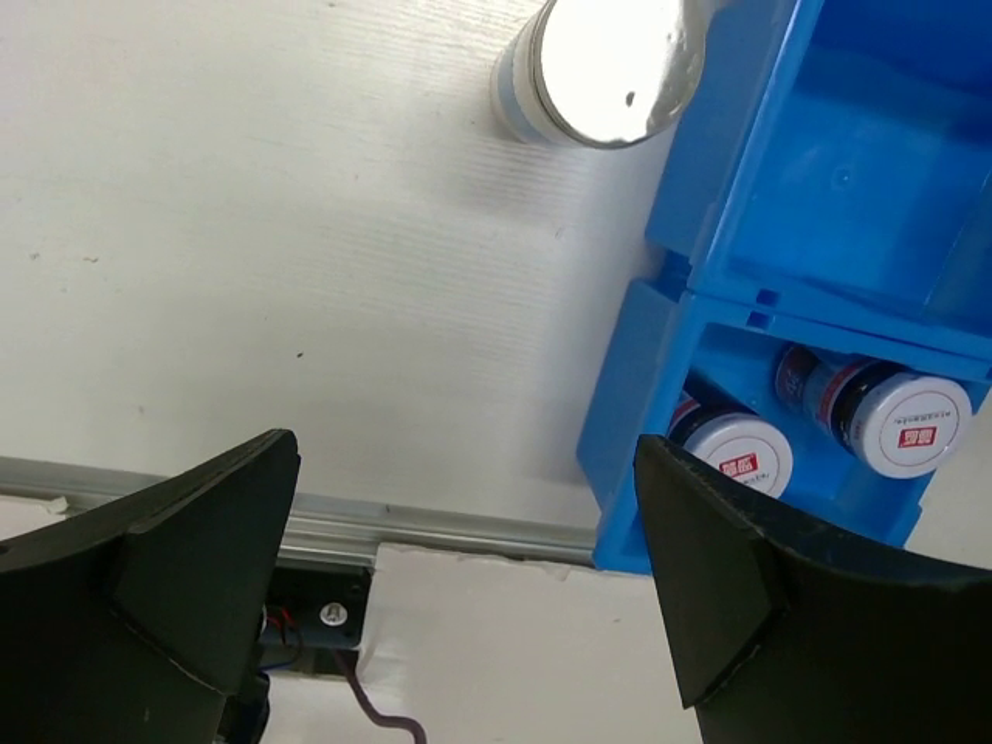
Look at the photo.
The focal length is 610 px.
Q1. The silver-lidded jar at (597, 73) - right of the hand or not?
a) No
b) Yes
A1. b

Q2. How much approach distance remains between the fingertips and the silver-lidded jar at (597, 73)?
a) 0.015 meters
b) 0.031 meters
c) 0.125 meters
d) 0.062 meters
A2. c

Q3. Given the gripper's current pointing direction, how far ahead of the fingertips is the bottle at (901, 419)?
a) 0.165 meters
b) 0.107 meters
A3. b

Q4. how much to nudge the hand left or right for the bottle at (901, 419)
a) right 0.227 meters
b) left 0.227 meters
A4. a

